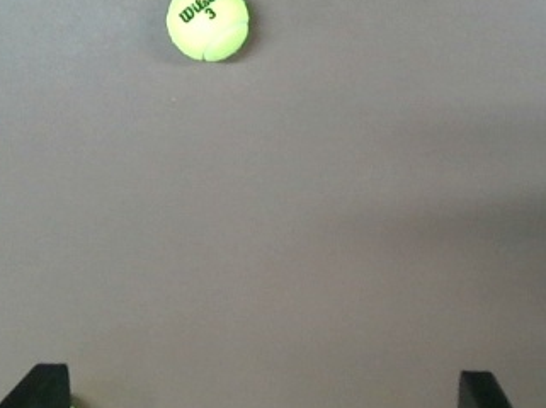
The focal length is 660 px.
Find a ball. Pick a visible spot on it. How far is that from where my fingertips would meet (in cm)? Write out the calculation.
Where the fingertips would meet: pixel (265, 407), depth ≈ 16.4 cm
Ball: pixel (210, 17), depth ≈ 53.6 cm
Forward = object depth - fingertip depth = 53.6 - 16.4 = 37.2 cm
Right of the fingertips ≈ -6.8 cm
Down from the fingertips ≈ -17.7 cm
Total distance = √(forward² + right² + down²) = √(37.2² + (-6.8)² + (-17.7)²) = 41.8 cm
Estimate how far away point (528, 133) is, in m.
0.62
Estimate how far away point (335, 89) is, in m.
0.61
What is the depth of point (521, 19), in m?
0.60
